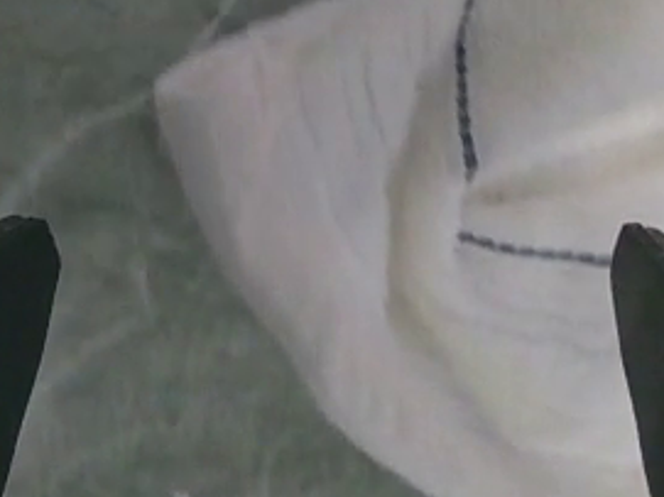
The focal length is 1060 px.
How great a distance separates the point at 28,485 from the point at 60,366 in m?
0.025

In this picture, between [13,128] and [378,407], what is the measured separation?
0.074 meters

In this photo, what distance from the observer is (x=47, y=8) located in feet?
0.546

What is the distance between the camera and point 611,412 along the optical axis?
206 millimetres

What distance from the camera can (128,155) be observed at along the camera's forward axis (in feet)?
0.589

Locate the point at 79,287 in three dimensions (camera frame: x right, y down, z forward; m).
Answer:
(-0.043, 0.006, 0.187)

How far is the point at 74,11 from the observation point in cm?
16.8

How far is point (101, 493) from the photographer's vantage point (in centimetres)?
20.5

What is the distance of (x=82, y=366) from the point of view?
7.60 inches

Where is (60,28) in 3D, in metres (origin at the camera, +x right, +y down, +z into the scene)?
(-0.044, -0.035, 0.168)

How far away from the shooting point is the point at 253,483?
0.698 feet

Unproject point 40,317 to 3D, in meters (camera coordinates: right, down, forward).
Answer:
(-0.040, 0.009, 0.149)

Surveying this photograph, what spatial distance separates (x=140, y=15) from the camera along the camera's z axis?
6.72 inches

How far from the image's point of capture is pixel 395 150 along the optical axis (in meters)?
0.177

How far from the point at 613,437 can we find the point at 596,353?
1.9cm
